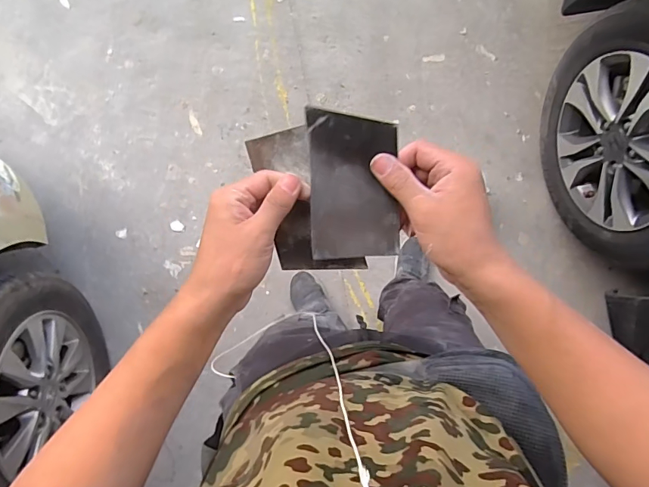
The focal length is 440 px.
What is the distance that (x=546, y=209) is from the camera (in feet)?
4.609

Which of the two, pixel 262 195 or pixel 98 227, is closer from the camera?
pixel 262 195

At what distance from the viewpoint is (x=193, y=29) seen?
135.9cm

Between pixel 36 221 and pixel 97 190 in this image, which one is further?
pixel 97 190

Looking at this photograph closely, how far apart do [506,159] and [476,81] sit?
26.8 centimetres

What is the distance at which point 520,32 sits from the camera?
142.2cm

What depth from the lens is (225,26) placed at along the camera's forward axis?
1.364 meters

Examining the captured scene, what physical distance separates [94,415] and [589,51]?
131.3 cm

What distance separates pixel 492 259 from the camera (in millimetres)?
332

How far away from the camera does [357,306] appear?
52.63 inches

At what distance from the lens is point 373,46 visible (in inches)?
54.52

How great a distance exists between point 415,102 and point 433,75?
10.5cm

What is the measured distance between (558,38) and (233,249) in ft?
4.911

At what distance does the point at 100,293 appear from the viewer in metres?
1.332

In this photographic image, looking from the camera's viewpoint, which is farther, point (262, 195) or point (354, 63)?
point (354, 63)

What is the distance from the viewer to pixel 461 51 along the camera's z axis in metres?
1.411

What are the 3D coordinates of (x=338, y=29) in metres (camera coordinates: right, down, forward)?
(0.044, -0.669, 1.373)

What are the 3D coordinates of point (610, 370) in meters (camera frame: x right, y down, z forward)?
(0.205, 0.091, 0.316)

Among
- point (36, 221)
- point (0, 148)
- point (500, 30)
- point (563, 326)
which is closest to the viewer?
point (563, 326)

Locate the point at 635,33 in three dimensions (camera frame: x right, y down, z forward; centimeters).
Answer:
(69.8, -47.1, 98.7)

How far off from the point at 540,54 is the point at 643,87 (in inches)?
19.61

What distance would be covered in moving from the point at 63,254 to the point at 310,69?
36.85 inches

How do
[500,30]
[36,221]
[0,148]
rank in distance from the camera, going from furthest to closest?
[500,30] > [0,148] > [36,221]
